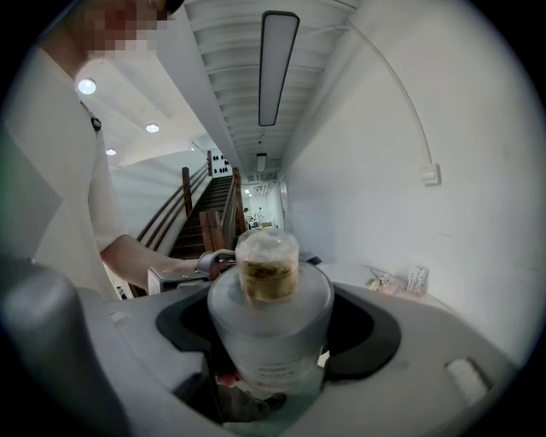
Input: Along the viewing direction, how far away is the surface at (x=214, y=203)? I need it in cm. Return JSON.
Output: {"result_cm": 349.8}
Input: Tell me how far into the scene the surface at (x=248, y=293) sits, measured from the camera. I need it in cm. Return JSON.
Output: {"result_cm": 8.0}
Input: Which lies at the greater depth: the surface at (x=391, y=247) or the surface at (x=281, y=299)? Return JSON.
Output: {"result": "surface at (x=391, y=247)"}
